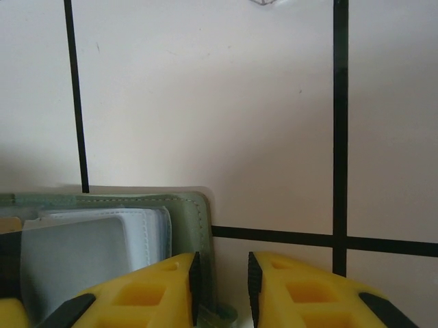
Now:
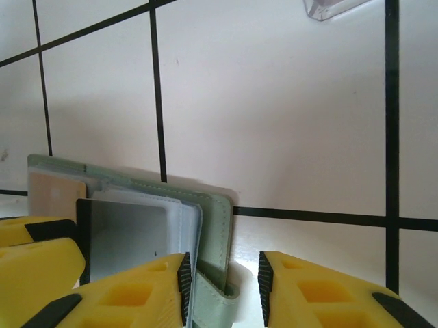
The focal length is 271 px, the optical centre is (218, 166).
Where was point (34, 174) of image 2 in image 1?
out of view
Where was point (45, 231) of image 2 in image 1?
out of view
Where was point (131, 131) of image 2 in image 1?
[44, 130]
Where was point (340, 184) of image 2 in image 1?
[284, 198]
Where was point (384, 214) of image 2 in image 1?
[331, 233]
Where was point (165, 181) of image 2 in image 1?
[86, 191]
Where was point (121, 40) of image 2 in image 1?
[28, 15]
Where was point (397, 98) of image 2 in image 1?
[346, 101]
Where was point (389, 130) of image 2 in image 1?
[337, 137]
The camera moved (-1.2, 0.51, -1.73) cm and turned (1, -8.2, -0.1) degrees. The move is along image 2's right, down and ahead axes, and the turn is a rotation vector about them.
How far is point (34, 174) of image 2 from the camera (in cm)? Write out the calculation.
In image 1: out of view, so can't triangulate
Depth ≈ 18.8 cm
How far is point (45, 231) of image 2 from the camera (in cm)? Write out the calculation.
In image 1: out of view, so can't triangulate
Depth ≈ 13.7 cm
